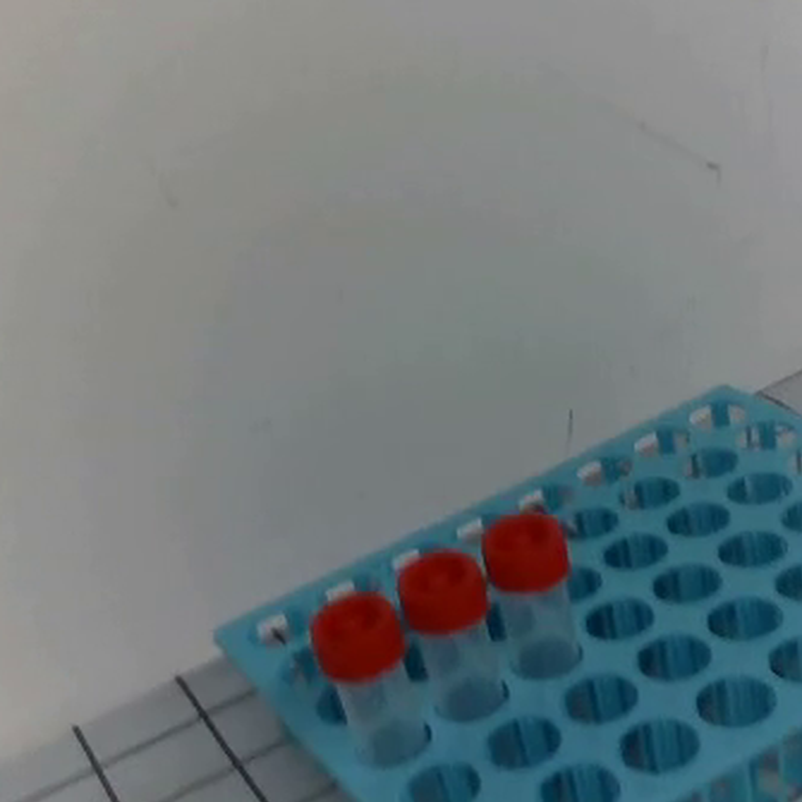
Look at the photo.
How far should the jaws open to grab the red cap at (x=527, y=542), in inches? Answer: 1.2 in or so.
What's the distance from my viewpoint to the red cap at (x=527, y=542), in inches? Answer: I'd estimate 20.4 in.
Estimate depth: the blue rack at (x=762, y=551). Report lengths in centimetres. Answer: Looks like 58.8 cm.
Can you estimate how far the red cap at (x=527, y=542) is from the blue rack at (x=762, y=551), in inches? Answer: My estimate is 4.8 in.
